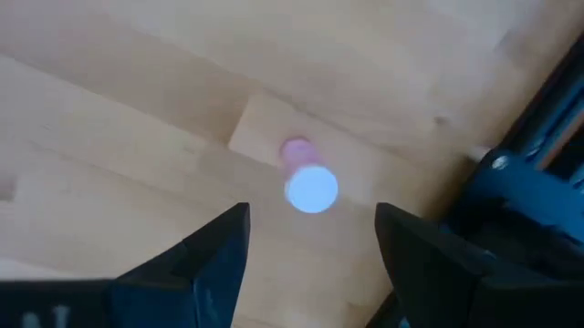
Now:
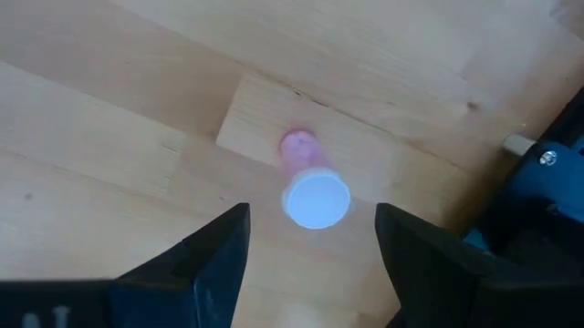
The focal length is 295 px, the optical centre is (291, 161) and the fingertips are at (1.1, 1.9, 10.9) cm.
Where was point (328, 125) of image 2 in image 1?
[321, 134]
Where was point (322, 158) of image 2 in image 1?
[317, 159]
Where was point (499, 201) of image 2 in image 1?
[463, 199]
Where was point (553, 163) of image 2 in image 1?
[502, 168]
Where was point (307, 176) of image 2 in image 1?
[305, 170]
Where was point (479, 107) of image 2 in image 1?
[444, 121]
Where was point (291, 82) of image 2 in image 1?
[291, 98]
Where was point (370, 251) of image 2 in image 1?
[359, 244]
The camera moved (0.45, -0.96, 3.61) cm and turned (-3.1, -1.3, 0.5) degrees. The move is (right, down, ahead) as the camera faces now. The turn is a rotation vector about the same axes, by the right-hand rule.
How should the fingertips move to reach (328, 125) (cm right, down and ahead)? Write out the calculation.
Same point in image 1: (321, 134)
Lens distortion: small
With the camera's turn undone = (321, 134) rotated by (3.1, 1.3, -0.5) degrees = (328, 117)
Disparity in y = 117 - 125 = -8 px, too small to triangulate
Depth: about 17.4 cm
Right of the camera = (x - centre x) * depth / focal length = (328 - 291) * 17.4 / 295 = 2.2 cm
Down from the camera = (y - centre y) * depth / focal length = (125 - 161) * 17.4 / 295 = -2.1 cm
From the fingertips = (right, down, depth) - fingertips = (2.2, -2.1, 17.4) - (1.1, 1.9, 10.9) = (1.1, -4.0, 6.5) cm
Between the fingers? no
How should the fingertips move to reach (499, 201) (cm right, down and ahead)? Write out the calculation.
Same point in image 1: (463, 199)
Lens distortion: small
With the camera's turn undone = (463, 199) rotated by (3.1, 1.3, -0.5) degrees = (471, 182)
Disparity in x = 471 - 499 = -28 px
Pixels from centre = 471 - 291 = 180 px
Depth = (focal length * move right - pixels from centre * move ahead) / disparity = (295 * 0.45 - 180 * 3.61) / (-28) = (132.75 - 649.8) / (-28) = -517.05 / (-28) = 18.5 cm
Right of the camera: about 13.3 cm
Down from the camera: about 2.6 cm
From the fingertips = (right, down, depth) - fingertips = (13.3, 2.6, 18.5) - (1.1, 1.9, 10.9) = (12.2, 0.7, 7.6) cm
Between the fingers? no
